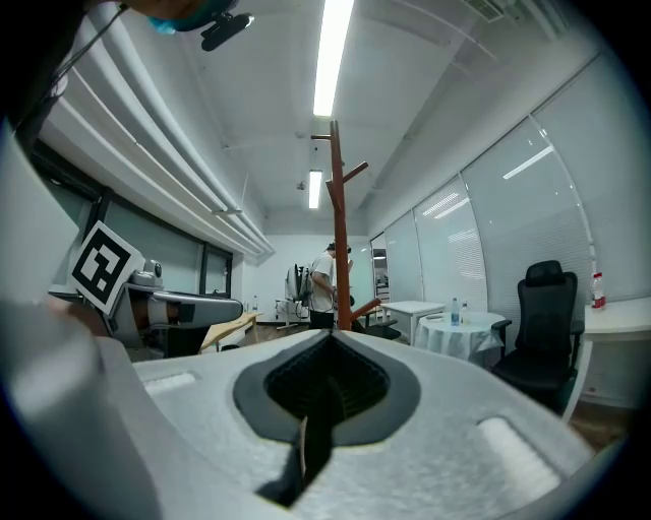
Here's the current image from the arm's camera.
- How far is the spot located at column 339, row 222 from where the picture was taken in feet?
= 1.4
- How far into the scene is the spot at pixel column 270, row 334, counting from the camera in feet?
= 10.7
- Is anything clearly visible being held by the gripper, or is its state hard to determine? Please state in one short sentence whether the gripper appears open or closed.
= It is hard to tell from this view whether the gripper is open or closed.
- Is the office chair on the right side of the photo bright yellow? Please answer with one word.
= No
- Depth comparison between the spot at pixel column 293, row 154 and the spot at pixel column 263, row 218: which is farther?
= spot at pixel column 263, row 218
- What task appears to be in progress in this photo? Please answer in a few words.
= Unclear; possibly approaching a wooden stand
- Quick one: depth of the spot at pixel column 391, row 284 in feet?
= 10.9
